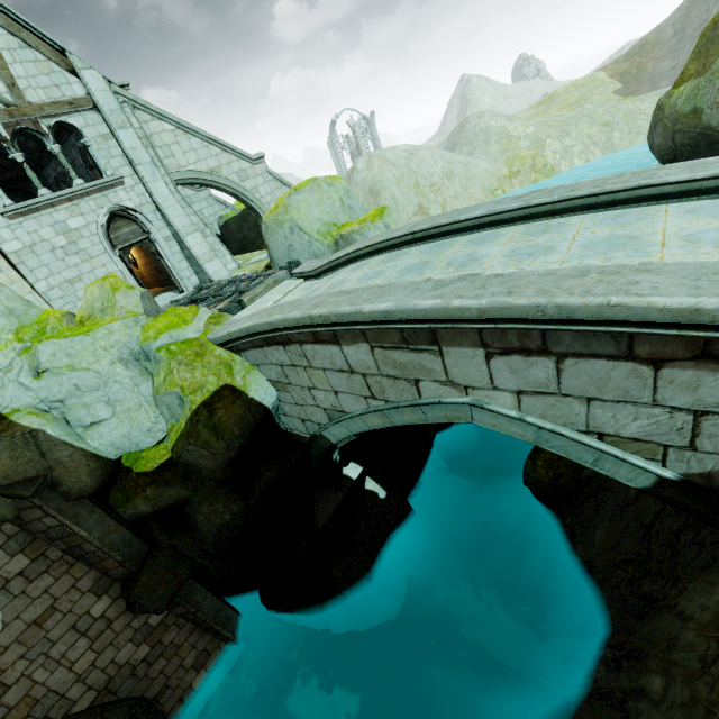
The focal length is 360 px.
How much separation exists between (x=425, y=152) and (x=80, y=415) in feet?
145

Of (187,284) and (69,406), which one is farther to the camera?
(187,284)

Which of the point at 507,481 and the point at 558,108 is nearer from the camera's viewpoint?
the point at 507,481

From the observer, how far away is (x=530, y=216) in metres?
5.69

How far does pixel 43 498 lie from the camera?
702 centimetres

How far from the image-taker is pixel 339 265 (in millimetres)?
8602

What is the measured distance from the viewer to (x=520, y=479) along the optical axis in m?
12.4

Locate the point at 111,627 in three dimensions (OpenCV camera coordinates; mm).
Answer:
(-5615, 6073, 8148)

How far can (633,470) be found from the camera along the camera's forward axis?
377 cm

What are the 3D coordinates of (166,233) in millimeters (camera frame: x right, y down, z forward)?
(-6921, -4540, 12914)

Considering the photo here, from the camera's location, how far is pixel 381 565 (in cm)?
1060

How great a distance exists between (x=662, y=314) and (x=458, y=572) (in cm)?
1125

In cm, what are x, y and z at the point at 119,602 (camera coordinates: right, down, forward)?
(-552, 560, 827)

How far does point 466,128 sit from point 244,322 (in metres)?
51.9

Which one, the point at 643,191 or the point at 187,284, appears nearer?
the point at 643,191

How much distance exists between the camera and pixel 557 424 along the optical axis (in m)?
3.97

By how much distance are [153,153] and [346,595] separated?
1543 centimetres

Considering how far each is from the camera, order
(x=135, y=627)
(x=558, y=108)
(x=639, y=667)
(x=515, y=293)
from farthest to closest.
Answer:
(x=558, y=108), (x=135, y=627), (x=639, y=667), (x=515, y=293)

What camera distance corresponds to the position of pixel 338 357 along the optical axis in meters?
5.52

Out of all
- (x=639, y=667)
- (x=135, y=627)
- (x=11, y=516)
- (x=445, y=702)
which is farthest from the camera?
(x=445, y=702)

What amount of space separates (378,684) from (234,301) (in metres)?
11.3

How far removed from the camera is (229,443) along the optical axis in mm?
6594

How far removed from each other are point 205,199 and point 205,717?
20.7 meters
